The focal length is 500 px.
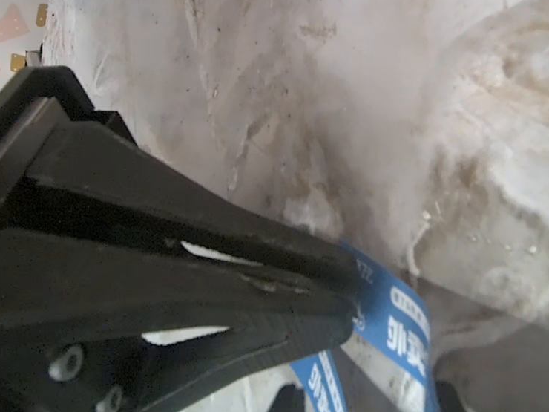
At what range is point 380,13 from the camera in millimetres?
120

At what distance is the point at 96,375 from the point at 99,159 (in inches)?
1.86

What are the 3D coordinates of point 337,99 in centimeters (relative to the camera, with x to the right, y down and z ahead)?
(1.8, -2.8, 13.7)

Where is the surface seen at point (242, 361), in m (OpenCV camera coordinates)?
(-0.006, 0.034, 0.133)

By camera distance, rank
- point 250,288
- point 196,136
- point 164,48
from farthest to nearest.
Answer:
point 164,48 > point 196,136 > point 250,288

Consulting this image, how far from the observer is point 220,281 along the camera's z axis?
0.381 feet

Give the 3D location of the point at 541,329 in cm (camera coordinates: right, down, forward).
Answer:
(4.9, 2.1, 8.8)

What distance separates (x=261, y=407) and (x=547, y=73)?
136 millimetres

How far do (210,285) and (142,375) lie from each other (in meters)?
0.040

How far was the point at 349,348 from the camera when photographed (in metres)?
0.137

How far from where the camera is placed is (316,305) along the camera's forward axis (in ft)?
0.385

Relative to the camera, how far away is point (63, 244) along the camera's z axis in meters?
0.116

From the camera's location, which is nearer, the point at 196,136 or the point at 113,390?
the point at 113,390

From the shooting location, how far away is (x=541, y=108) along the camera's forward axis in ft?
0.277

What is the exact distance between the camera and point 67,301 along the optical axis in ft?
0.362

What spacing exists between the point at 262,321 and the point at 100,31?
0.975ft

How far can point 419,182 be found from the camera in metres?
0.112

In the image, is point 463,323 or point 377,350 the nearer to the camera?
point 463,323

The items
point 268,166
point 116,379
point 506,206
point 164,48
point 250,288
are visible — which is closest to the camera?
point 506,206

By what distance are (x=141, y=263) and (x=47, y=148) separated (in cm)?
4.0

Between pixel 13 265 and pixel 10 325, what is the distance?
12 mm

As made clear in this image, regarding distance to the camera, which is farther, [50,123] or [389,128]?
[50,123]

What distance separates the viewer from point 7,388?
0.391 ft
